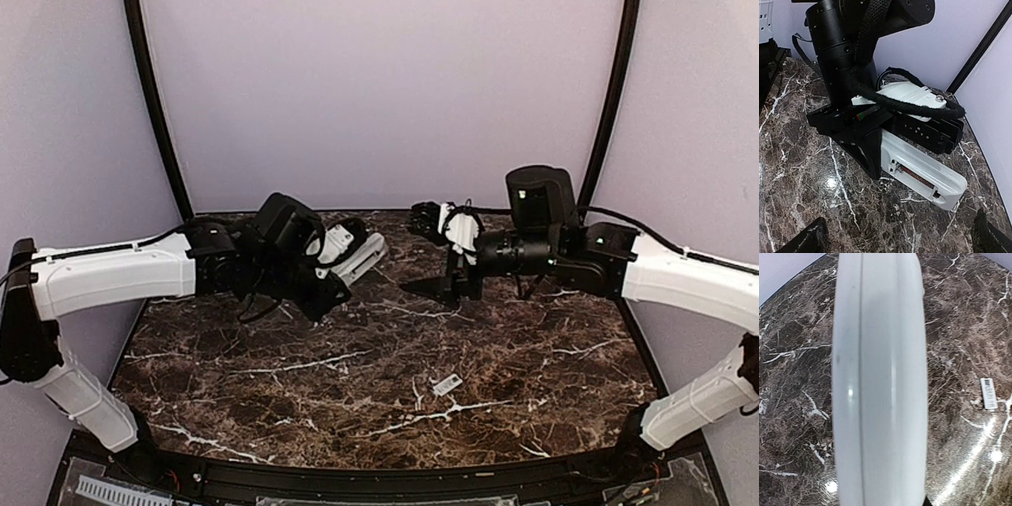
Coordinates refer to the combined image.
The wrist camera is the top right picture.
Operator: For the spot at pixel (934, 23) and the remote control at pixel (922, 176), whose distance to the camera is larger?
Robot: spot at pixel (934, 23)
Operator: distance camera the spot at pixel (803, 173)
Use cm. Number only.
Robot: 37.0
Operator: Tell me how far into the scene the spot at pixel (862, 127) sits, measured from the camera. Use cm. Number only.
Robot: 17.6
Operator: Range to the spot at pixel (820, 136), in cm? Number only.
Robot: 44.3
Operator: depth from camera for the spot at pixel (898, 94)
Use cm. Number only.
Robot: 16.6
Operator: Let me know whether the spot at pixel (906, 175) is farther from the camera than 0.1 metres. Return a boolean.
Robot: True
